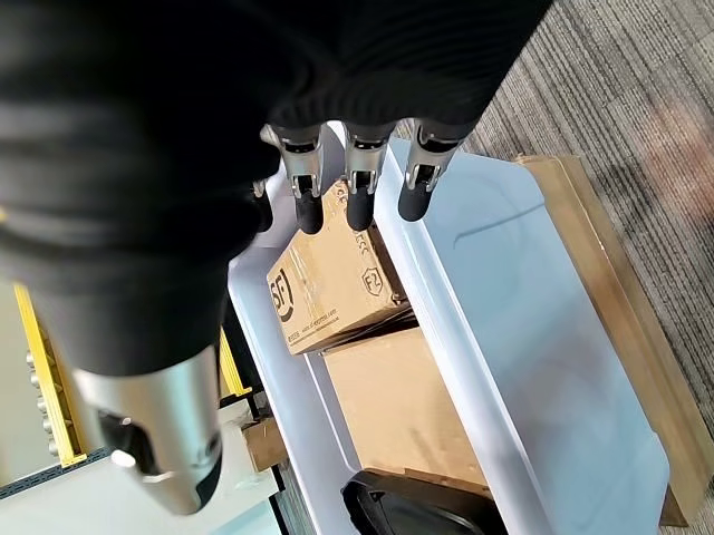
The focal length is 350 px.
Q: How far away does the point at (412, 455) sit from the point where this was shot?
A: About 16.1 inches.
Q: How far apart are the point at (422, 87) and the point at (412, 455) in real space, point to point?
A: About 16.5 inches.
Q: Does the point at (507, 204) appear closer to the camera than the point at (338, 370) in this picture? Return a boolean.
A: True
